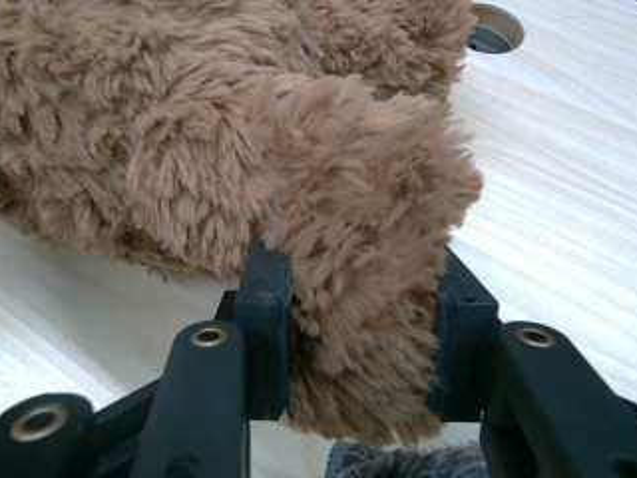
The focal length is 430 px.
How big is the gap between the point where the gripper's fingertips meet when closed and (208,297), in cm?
10.0

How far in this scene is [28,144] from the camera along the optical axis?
13.1 cm

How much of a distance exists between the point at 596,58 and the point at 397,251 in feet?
0.898

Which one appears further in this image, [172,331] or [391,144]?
[172,331]

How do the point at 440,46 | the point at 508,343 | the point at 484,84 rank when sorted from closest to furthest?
the point at 508,343
the point at 440,46
the point at 484,84

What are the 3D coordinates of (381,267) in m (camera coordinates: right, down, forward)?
(0.012, 0.006, 0.084)

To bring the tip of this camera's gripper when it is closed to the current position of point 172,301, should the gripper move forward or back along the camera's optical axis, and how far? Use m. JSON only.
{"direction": "forward", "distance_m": 0.079}

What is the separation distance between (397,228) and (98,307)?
15.7 centimetres

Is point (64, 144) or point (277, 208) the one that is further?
point (64, 144)

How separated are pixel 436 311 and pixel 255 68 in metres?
0.083

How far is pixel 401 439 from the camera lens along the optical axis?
0.281 ft

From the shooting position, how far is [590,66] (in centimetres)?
27.2

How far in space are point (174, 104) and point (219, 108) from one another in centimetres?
1.3

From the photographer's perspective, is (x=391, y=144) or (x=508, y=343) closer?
(x=508, y=343)

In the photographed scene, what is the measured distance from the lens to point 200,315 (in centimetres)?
19.0

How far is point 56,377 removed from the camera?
0.575 ft

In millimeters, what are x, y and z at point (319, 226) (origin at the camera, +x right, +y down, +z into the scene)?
(0, -3, 91)

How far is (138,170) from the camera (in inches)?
4.56

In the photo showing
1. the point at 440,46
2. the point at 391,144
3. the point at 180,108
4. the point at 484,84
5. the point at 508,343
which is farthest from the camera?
the point at 484,84

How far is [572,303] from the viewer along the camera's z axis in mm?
199

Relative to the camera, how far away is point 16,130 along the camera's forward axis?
0.126 m

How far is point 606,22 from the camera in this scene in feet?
0.956

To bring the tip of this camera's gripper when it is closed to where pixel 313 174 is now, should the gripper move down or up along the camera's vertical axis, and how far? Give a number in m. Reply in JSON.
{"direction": "up", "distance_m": 0.021}

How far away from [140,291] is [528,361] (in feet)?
0.560

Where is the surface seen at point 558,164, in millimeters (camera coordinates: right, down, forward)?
(129, -40, 236)

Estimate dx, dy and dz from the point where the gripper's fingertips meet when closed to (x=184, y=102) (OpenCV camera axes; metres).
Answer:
(-0.041, -0.042, 0.000)

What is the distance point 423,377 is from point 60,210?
0.132 metres
